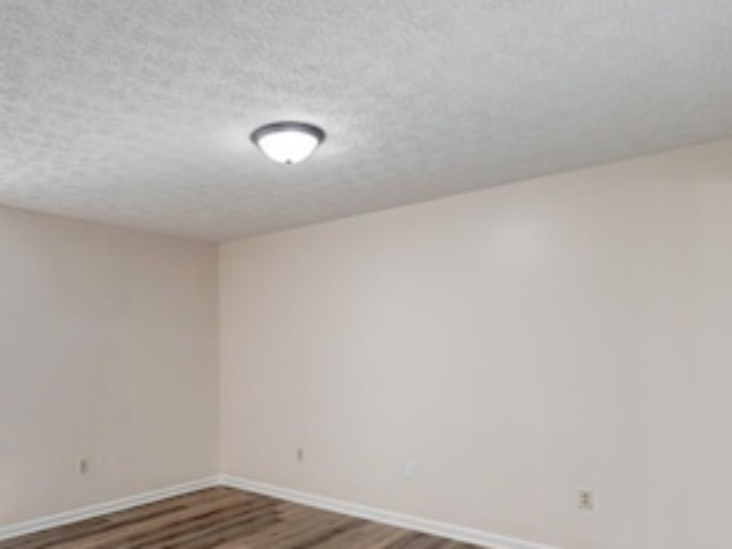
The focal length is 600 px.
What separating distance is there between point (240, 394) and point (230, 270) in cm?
122

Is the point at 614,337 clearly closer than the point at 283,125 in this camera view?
No

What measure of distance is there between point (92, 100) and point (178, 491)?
3856 mm

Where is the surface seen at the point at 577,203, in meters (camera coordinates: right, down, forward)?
(1.25, -0.39, 3.98)

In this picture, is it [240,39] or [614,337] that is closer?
[240,39]

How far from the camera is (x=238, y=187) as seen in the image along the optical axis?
395 cm

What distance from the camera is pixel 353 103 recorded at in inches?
110

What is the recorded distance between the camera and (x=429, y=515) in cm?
430

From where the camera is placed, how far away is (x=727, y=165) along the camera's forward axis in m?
3.53

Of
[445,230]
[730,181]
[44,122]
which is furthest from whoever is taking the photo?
[445,230]

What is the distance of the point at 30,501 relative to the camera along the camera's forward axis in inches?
159

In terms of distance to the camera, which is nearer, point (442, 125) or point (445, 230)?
point (442, 125)

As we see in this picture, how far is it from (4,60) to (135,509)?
3.76 metres

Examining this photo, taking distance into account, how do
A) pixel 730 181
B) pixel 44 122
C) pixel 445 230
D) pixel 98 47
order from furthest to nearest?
1. pixel 445 230
2. pixel 730 181
3. pixel 44 122
4. pixel 98 47

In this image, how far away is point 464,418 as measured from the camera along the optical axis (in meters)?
4.27

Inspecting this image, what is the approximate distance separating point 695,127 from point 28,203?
4144 millimetres

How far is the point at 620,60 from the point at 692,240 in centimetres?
148

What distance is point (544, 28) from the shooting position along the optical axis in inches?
89.2

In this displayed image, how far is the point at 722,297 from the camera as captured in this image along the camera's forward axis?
3.46 meters

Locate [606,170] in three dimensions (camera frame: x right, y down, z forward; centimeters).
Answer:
(139, -57, 391)

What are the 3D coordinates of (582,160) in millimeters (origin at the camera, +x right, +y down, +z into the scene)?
(1212, -617, 3795)

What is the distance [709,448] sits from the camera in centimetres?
339

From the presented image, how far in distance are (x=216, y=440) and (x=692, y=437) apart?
4.05 m
